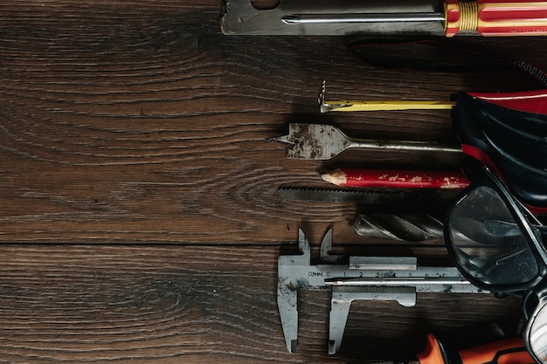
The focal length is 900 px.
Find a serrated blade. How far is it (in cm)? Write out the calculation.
Pixel: (361, 195)
Edge pixels: (277, 190), (443, 201)
Span in the image = sqrt((443 - 277)^2 + (201 - 190)^2) = 166 px
True span: about 10.1 cm
Depth = focal length * true span / span in the image = 900 * 10.1 / 166 = 54.8 cm
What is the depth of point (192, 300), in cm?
54.8
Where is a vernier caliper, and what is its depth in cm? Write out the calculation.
Pixel: (356, 284)
Edge pixels: (277, 289), (487, 292)
Span in the image = sqrt((487 - 277)^2 + (292 - 289)^2) = 210 px
True span: about 12.7 cm
Depth = focal length * true span / span in the image = 900 * 12.7 / 210 = 54.4 cm
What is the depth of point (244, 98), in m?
0.539
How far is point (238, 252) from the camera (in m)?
0.547
